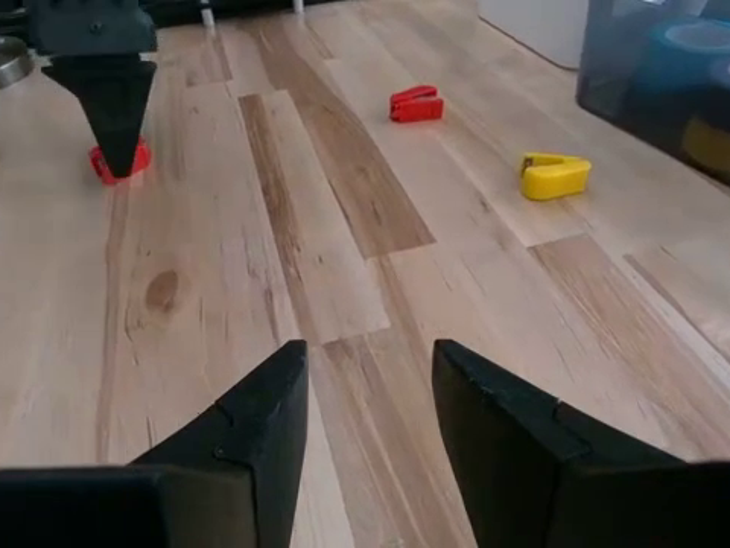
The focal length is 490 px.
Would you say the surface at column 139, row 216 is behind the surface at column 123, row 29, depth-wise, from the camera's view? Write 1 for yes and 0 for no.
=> 1
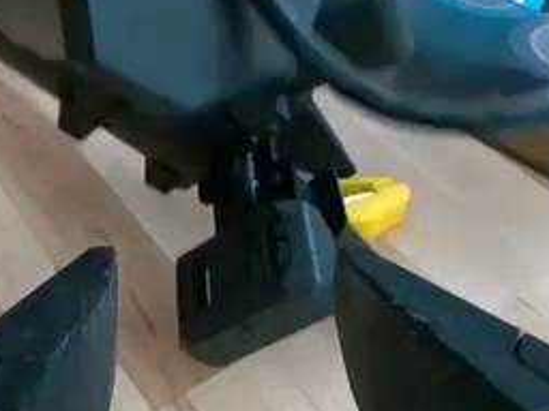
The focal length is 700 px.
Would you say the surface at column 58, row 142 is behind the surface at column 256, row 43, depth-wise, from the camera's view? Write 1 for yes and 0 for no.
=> 1
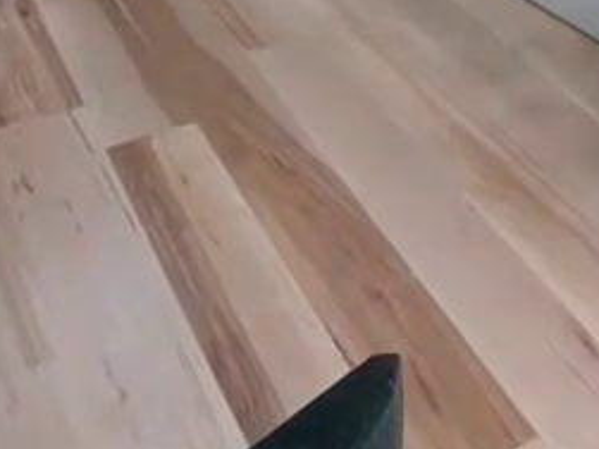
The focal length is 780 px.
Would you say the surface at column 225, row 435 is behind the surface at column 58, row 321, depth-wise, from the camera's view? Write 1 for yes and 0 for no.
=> 0
